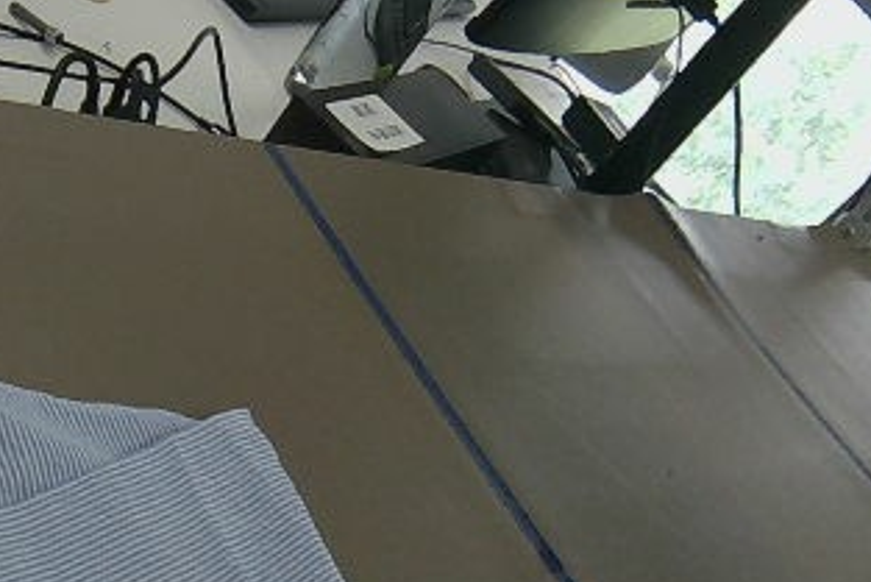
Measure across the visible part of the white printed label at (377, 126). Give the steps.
Actual span ≈ 5.1 cm
Endpoints: (348, 97), (399, 148)
Span in the image = √((399 − 348)² + (148 − 97)²) = 72 px
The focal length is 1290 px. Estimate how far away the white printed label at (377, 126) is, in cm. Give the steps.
Depth = focal length × actual span ÷ span in the image = 1290 × 5.1 ÷ 72 = 91.4 cm
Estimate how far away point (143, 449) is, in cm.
46.6
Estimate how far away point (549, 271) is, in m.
0.78
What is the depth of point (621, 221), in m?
0.91
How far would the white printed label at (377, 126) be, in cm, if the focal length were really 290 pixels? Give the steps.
Depth = focal length × actual span ÷ span in the image = 290 × 5.1 ÷ 72 = 20.5 cm
